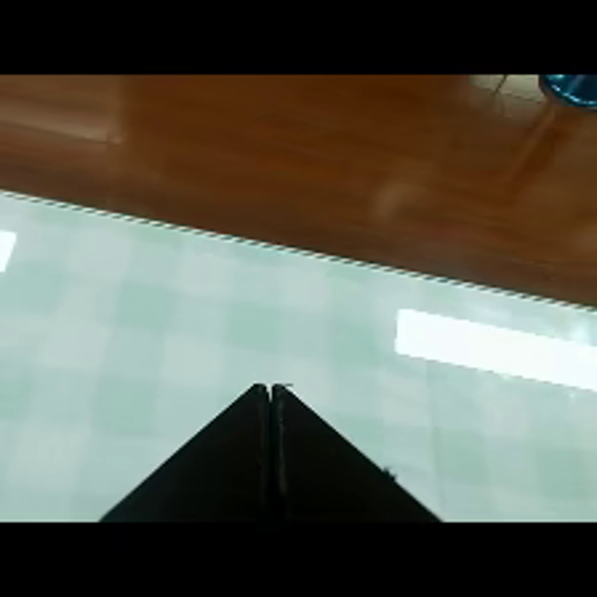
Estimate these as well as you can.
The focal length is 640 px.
**For this image, determine the depth of the spot at (x=441, y=155).**
~643 mm

**From where this photo was taken, how far away is the spot at (x=262, y=233)?**
~529 mm

**How far from the spot at (x=262, y=233) is the spot at (x=529, y=289)?**
~236 mm

